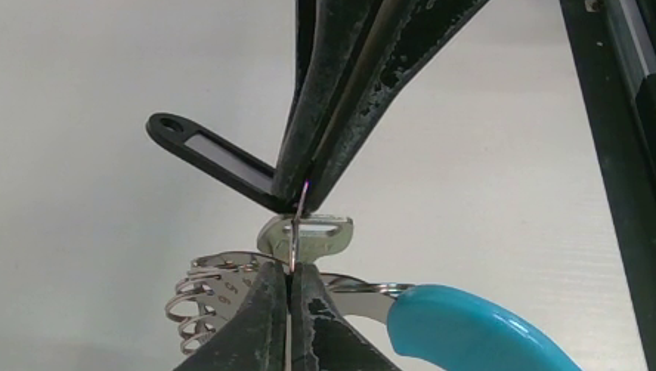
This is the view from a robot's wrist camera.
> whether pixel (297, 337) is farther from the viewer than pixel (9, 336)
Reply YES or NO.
NO
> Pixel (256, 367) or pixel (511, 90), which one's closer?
The closer one is pixel (256, 367).
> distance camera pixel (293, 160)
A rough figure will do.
15 cm.
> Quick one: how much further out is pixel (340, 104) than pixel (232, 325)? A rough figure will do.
About 4 cm.
